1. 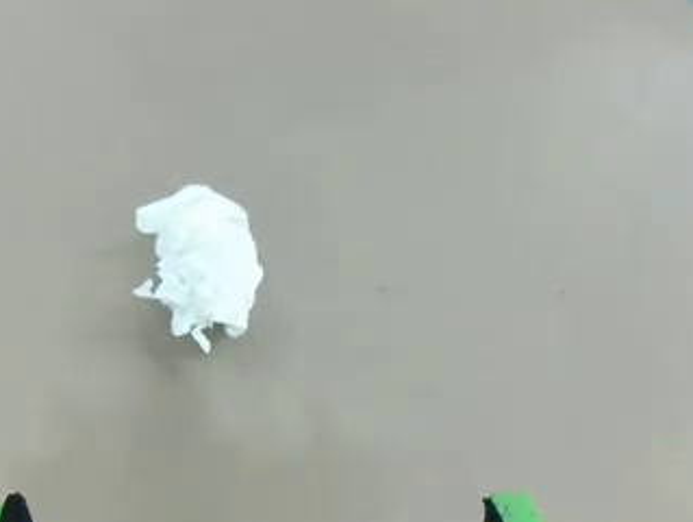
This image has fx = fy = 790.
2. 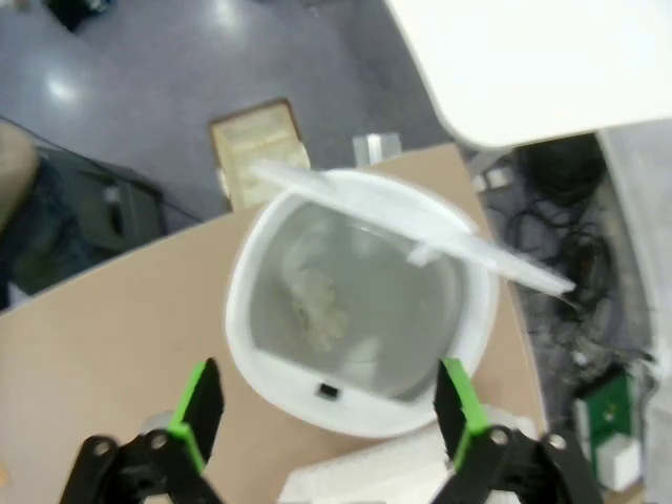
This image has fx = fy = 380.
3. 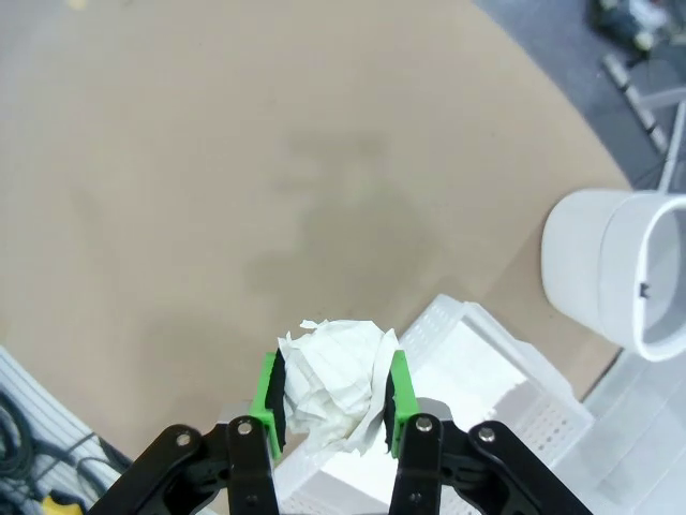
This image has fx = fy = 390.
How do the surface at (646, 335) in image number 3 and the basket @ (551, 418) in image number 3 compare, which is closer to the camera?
the surface at (646, 335) in image number 3

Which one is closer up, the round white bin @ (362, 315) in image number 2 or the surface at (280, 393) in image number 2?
the surface at (280, 393) in image number 2

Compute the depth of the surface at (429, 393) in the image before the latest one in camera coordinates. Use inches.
approx. 7.8 inches

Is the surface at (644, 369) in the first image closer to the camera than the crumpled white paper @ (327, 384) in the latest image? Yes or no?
no

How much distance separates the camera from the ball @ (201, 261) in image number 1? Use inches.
approx. 12.3 inches

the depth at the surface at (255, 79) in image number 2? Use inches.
approx. 49.1 inches

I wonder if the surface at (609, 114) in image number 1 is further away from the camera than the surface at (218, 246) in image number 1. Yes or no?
yes

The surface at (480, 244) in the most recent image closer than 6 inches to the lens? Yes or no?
no

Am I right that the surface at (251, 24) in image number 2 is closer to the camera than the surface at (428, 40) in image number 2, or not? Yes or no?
no

